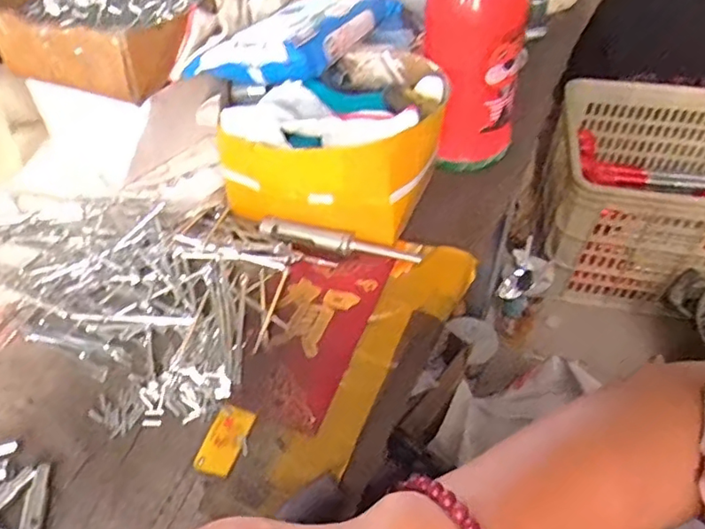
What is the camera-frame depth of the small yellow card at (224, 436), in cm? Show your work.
Edges: (241, 408), (207, 475)
True size across the view ≈ 4.8 cm
Size in pixels = √((241 - 207)² + (475 - 408)²) = 75 px
Focal length ≈ 580 px
Depth = focal length × true size / size in pixels = 580 × 4.8 / 75 = 37.1 cm
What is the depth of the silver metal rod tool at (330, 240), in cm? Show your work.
Edges: (257, 226), (421, 261)
True size across the view ≈ 13.4 cm
Size in pixels = √((421 - 257)² + (261 - 226)²) = 168 px
Depth = focal length × true size / size in pixels = 580 × 13.4 / 168 = 46.3 cm
